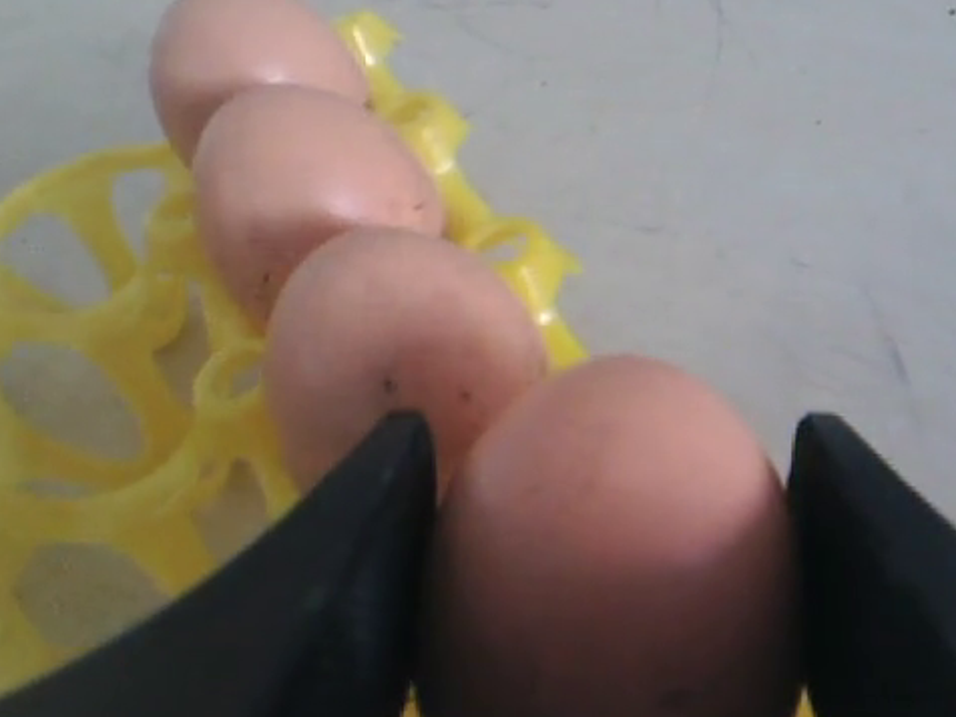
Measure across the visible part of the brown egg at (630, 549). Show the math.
Real span ≈ 3.7 cm
Edges: (432, 549), (792, 549)
Span in pixels = 792 - 432 = 360 px
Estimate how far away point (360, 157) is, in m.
0.167
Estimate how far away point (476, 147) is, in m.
0.264
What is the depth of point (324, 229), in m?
0.163
